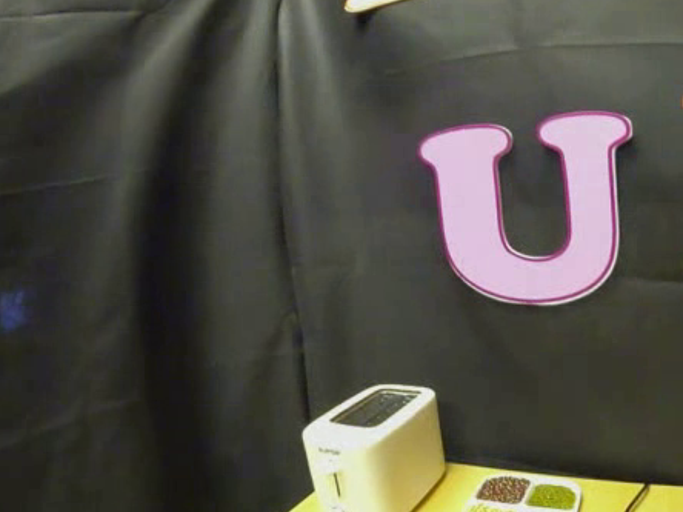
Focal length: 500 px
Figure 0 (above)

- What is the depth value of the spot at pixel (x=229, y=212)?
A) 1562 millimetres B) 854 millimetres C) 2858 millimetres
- B
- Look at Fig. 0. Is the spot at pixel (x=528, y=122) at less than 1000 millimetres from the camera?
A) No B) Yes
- B
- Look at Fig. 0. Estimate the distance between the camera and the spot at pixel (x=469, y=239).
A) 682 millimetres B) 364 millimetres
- A
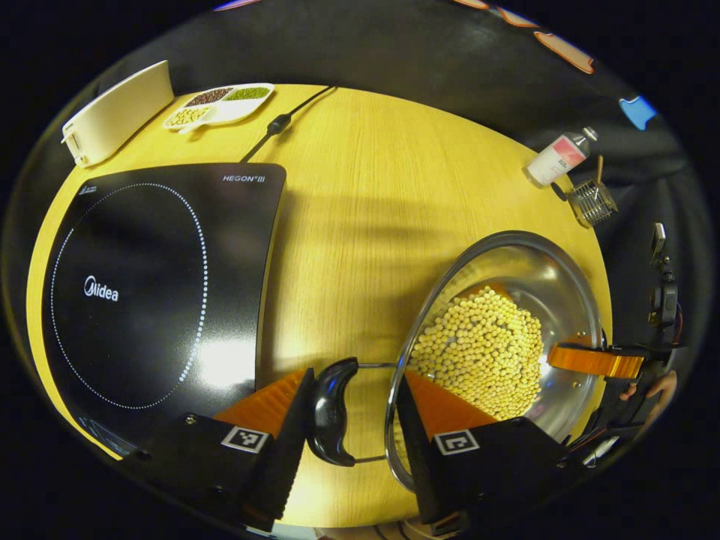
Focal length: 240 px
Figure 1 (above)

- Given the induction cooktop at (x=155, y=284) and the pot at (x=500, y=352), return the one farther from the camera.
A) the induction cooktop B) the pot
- B
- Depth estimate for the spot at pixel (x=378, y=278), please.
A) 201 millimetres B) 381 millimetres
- A
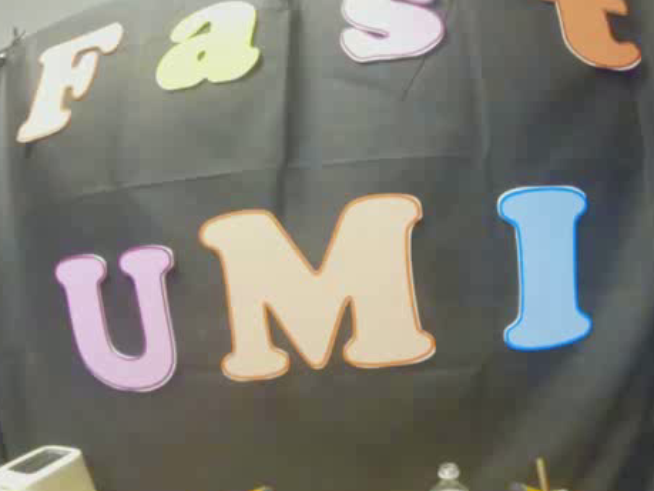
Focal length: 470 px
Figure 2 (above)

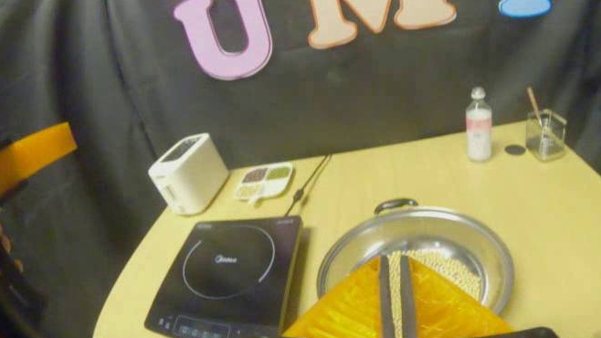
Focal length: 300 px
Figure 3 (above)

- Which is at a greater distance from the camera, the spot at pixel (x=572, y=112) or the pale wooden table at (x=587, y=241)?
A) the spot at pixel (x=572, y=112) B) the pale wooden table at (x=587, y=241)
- A
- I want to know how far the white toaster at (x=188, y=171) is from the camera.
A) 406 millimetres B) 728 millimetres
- B
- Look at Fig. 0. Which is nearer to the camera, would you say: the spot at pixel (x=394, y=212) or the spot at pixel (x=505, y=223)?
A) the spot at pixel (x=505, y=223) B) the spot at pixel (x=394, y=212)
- A
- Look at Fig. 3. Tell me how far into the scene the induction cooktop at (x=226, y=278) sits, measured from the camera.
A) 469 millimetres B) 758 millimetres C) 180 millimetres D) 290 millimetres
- A
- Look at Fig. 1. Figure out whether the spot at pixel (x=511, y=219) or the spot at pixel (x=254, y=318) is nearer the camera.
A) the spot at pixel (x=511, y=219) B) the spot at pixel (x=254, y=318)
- B
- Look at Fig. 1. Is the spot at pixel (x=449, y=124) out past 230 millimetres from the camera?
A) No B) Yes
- B
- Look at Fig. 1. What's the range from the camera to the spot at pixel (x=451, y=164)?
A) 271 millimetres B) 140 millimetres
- A
